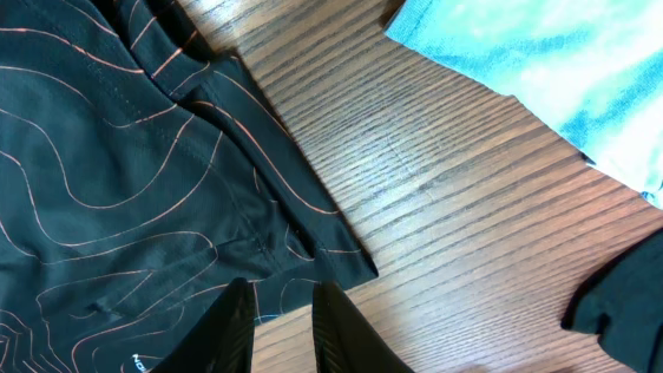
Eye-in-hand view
Query: Should a rope on the light-blue garment @ <536, 18> be pulled rightwards to centre it in the frame?
Result: No
Query: Tapping the light-blue garment @ <536, 18> on its right edge sends it which way, toward the centre or away from the centre of the image?
Result: Toward the centre
